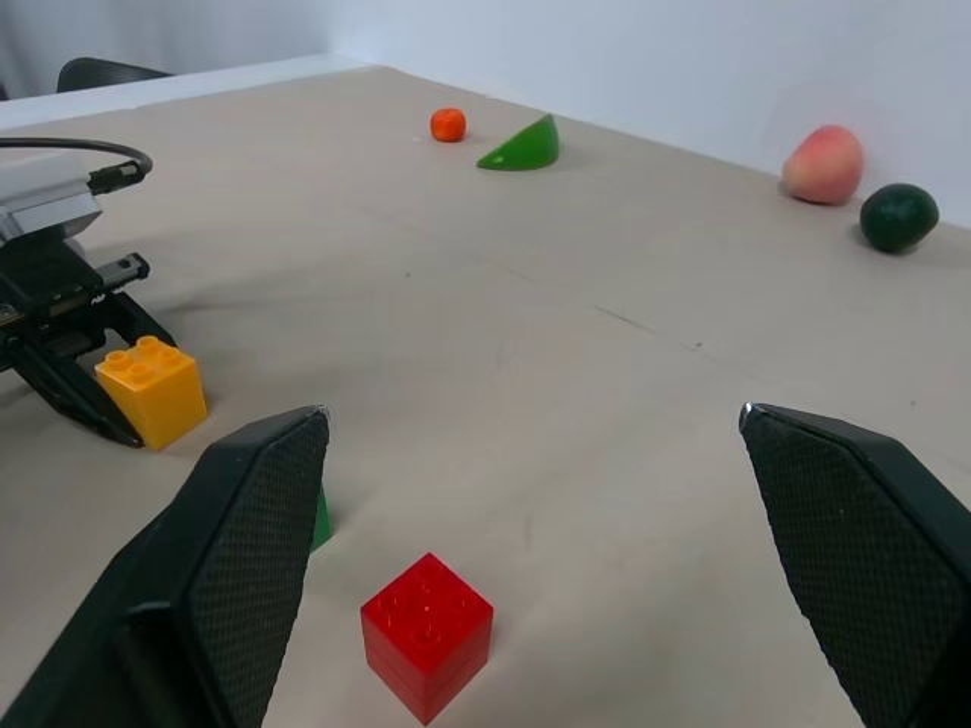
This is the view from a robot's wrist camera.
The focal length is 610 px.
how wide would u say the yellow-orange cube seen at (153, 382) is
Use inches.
1.5 in

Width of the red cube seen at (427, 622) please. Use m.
0.041 m

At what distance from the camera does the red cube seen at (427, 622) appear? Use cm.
18.0 cm

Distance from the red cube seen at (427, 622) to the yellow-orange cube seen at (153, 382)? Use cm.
15.6 cm

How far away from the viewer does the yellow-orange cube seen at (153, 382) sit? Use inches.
9.8 in

